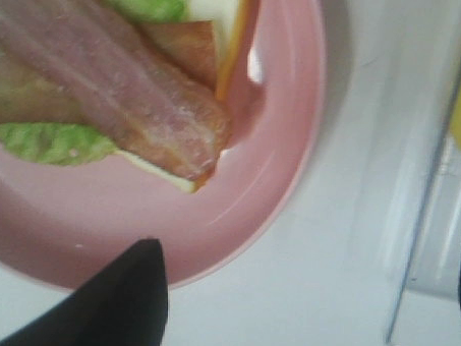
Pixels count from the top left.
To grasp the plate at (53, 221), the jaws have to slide left.
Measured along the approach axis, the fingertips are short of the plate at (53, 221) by 13.3 centimeters.
